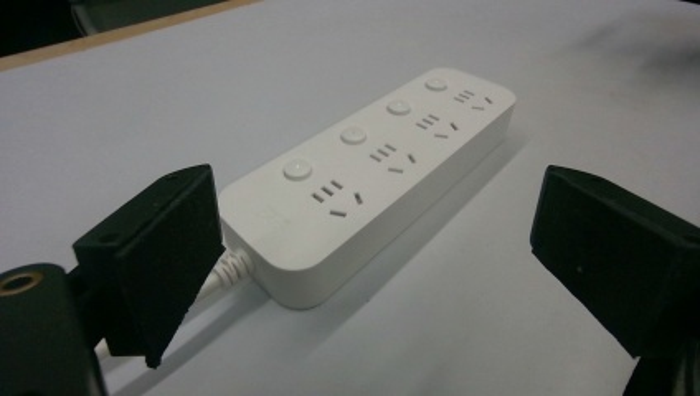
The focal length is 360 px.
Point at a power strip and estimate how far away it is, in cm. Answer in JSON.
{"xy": [319, 208], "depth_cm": 16.9}
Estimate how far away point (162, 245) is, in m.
0.071
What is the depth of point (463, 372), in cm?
14.3
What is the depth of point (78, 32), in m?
1.463
